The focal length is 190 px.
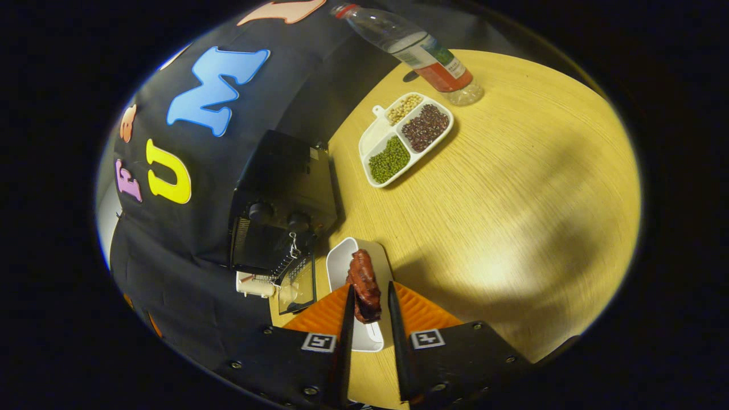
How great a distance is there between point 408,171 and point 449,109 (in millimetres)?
121

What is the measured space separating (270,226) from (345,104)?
1.363 feet

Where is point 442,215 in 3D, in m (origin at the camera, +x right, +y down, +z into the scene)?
(0.079, 0.007, 0.176)

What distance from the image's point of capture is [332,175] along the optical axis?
0.422m

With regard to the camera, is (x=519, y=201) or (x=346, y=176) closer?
(x=519, y=201)

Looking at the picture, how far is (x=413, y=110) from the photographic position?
8.78 inches

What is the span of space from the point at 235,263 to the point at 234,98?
527 mm

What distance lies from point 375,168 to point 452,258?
0.184 m

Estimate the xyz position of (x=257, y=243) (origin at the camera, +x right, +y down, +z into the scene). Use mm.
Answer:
(-221, 79, 322)

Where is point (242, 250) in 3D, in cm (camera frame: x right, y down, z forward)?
(-27.0, 10.2, 32.5)

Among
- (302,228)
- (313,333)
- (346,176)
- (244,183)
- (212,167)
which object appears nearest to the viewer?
(313,333)

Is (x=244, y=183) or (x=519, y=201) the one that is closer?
(x=519, y=201)

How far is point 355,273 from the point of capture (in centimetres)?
12.9

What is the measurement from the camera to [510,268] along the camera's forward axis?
0.105 m

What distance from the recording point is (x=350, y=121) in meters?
0.440

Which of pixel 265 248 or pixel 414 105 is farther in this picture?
pixel 265 248

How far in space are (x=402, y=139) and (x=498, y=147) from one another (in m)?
0.131

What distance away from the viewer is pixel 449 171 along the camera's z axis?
7.15 inches

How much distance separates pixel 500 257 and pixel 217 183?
2.586 ft

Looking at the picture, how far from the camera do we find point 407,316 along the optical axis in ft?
0.281

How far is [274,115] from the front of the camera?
1.345 ft

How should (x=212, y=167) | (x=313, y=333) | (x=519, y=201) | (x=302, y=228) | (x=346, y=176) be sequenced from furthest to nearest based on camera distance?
(x=212, y=167)
(x=346, y=176)
(x=302, y=228)
(x=519, y=201)
(x=313, y=333)

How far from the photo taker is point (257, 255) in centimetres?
35.5
